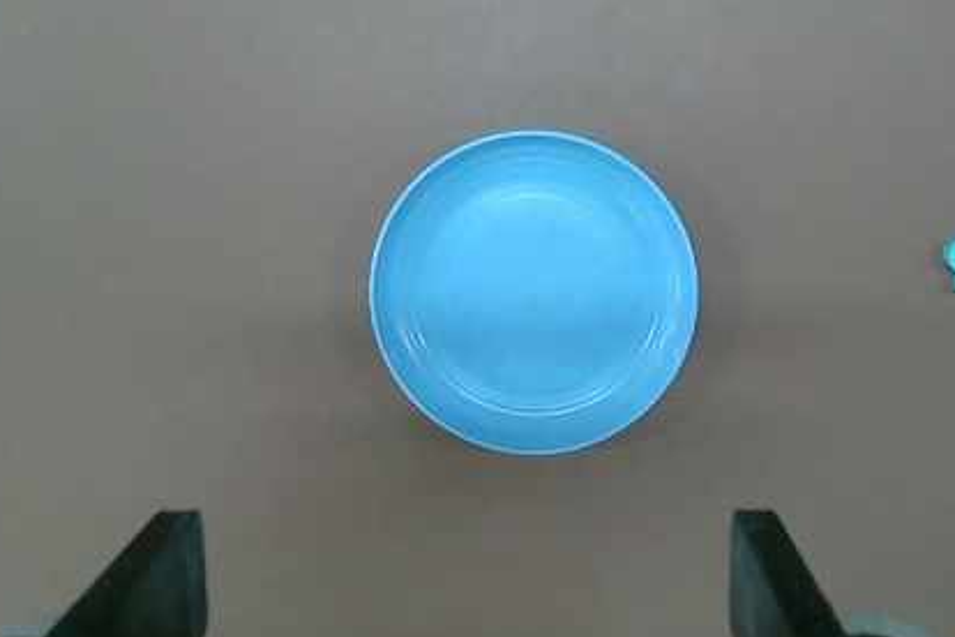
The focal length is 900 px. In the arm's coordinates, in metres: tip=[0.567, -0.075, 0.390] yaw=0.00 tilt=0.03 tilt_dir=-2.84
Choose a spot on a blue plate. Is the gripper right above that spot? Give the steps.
Blue plate: pixel (531, 268)
Where the gripper would land: (528, 231)
Gap right in the picture ≈ 0.001 m
Gap up in the picture ≈ -0.023 m
Picture right, in the arm's axes = (cos(yaw), sin(yaw)) = (cos(0.00), sin(0.00)) = (1.000, 0.000)
Picture up, in the arm's axes = (-sin(yaw), cos(yaw)) = (0.000, 1.000)
Move = gap right × picture right + gap up × picture up = 0.001 × (1.000, 0.000) + (-0.023) × (0.000, 1.000) = (0.001, -0.023) m
Goal = tip + move = (0.567, -0.075) + (0.001, -0.023) = (0.568, -0.098) m
Distance to move = √(0.001² + (-0.023)²) = 0.023 m
Lined up (within 0.02 m)? 0.023 ≥ 0.02, so no
